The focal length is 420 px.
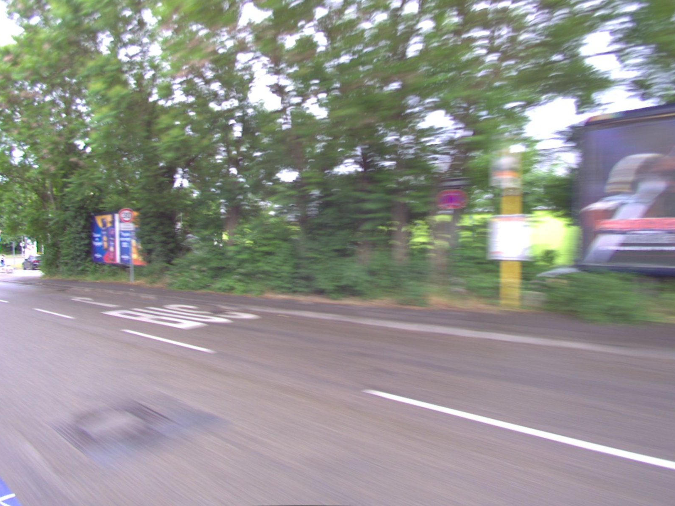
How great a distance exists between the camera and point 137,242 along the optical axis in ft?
63.3

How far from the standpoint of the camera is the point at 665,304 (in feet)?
24.5

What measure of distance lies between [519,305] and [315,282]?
5.09 m

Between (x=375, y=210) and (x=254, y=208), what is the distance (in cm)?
821

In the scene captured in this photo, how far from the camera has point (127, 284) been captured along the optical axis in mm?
17948

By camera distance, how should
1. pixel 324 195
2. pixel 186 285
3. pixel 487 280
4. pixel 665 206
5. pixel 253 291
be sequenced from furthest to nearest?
pixel 186 285 > pixel 253 291 > pixel 324 195 > pixel 487 280 > pixel 665 206

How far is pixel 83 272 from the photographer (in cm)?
2327

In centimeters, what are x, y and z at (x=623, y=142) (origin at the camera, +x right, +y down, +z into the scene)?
(503, -189, 785)

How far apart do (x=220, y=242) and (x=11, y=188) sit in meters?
17.8

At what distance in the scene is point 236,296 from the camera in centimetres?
1252

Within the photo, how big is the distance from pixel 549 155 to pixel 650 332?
14.8 ft

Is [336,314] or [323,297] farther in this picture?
[323,297]

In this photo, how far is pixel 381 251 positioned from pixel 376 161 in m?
2.23

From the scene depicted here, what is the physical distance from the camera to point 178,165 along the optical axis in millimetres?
14732

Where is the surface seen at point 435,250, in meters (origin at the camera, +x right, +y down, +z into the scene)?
(2.24, -0.05, 9.95)

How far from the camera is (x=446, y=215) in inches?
391

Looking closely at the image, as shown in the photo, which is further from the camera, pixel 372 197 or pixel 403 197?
pixel 372 197

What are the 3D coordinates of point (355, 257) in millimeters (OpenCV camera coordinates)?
(439, 112, 10984)

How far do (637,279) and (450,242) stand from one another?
3.43 meters

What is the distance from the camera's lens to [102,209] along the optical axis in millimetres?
24476

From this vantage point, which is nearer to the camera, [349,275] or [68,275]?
[349,275]

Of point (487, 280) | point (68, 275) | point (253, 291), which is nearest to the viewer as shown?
point (487, 280)

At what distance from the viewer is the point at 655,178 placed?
7.56 meters
